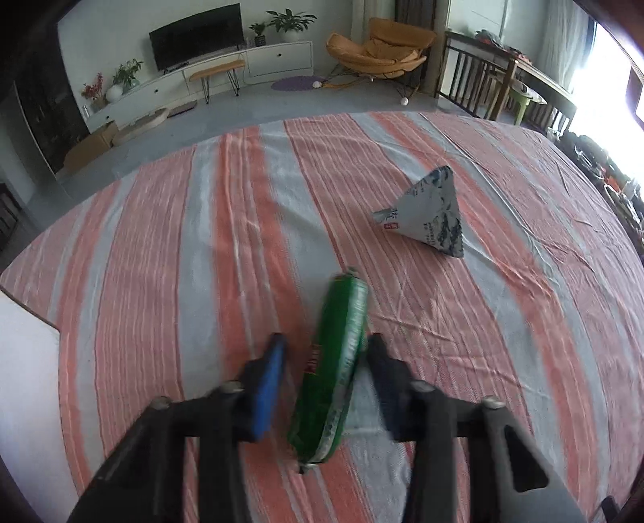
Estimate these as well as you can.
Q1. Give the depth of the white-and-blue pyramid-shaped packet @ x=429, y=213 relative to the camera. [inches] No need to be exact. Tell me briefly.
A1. Roughly 5in from the viewpoint.

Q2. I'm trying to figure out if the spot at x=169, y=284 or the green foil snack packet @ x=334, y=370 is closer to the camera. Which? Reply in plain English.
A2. The green foil snack packet @ x=334, y=370, by the look of it.

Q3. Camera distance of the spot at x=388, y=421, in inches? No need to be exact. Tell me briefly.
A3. Roughly 3in from the viewpoint.

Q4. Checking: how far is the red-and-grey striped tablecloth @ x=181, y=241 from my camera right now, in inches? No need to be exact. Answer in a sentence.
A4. That's 6in.

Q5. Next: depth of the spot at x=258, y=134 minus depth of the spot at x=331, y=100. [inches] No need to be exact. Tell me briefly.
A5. Something like -46in.

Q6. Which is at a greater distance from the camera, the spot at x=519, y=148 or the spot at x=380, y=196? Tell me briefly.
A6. Looks like the spot at x=519, y=148.

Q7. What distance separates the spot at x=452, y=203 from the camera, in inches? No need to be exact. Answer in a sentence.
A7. I'd say 5in.

